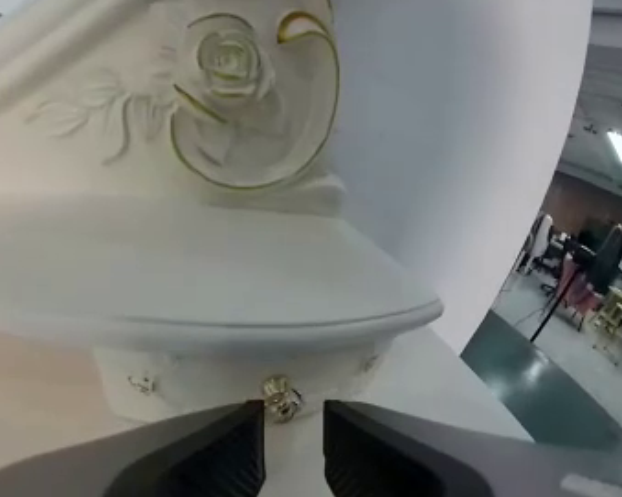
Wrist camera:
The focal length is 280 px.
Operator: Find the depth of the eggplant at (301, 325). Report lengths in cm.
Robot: I don't see any eggplant in this image.
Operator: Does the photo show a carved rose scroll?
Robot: Yep.
